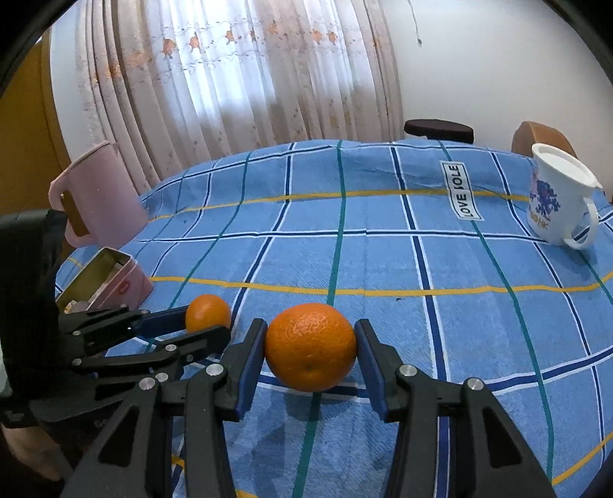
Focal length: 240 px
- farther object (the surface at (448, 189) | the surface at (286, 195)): The surface at (286, 195).
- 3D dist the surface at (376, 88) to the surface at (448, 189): 1924 mm.
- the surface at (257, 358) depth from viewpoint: 95 mm.
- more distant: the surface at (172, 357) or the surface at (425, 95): The surface at (425, 95).
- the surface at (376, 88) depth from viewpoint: 1522 mm.
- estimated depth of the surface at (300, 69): 1059 mm.
